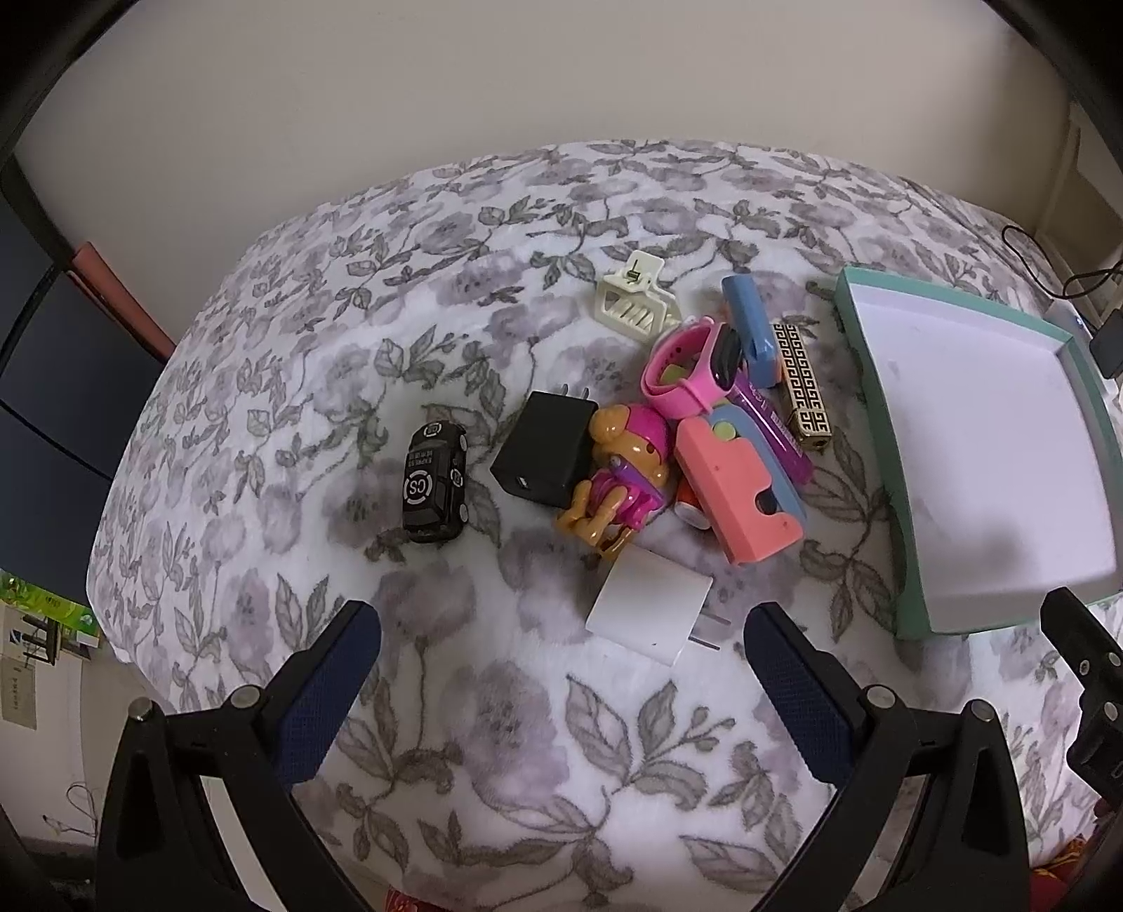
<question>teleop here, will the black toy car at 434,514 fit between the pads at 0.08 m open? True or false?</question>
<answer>True.</answer>
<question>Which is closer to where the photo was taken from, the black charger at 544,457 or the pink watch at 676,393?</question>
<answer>The pink watch is nearer.</answer>
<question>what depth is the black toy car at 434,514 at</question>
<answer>It's 0.210 m away.</answer>
